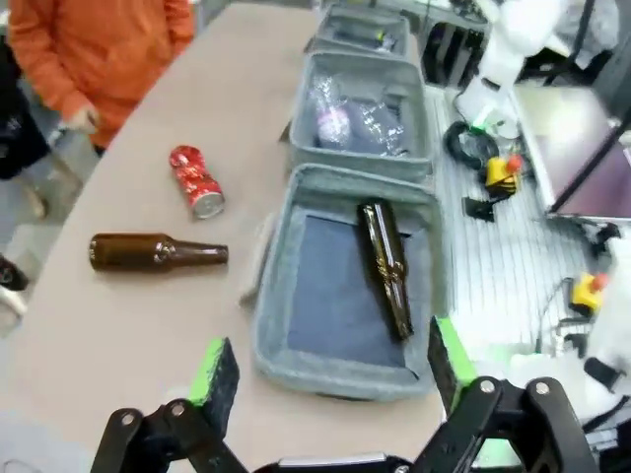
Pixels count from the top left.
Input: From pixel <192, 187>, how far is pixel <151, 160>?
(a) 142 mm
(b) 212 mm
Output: (a) 142 mm
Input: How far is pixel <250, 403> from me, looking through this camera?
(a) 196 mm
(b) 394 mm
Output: (b) 394 mm
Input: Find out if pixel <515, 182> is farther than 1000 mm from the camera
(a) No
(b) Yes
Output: (a) No
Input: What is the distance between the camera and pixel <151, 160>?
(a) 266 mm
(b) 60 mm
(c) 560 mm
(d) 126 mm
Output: (c) 560 mm
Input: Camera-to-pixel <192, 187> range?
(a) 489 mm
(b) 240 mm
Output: (a) 489 mm
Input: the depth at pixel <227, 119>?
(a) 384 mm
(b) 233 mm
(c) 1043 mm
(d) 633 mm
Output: (d) 633 mm
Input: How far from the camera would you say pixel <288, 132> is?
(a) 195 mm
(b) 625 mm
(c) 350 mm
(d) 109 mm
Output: (b) 625 mm
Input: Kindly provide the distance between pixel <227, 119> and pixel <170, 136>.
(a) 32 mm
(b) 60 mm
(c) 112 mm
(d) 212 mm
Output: (c) 112 mm
